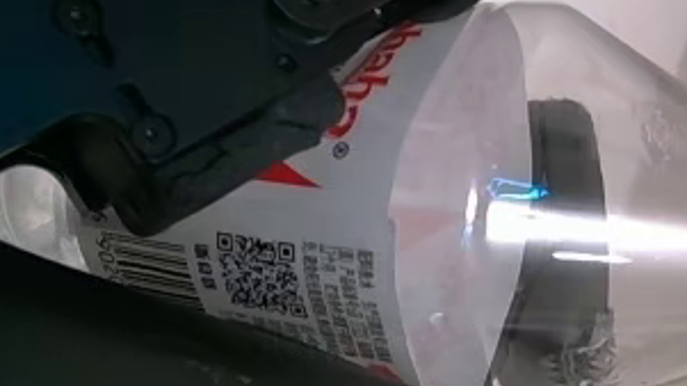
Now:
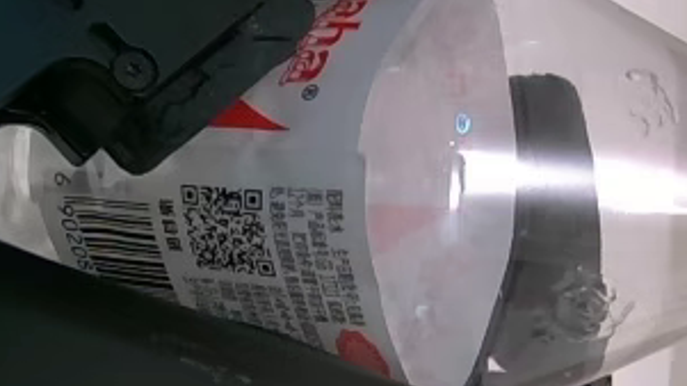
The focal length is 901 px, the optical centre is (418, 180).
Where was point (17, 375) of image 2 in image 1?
on the gripper
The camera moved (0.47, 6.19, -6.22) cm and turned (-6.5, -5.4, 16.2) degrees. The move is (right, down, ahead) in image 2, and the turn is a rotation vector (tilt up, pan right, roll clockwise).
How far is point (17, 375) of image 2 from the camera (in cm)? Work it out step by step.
Match in image 1: it moves with the camera, so can't triangulate
Depth by eye: about 5.6 cm
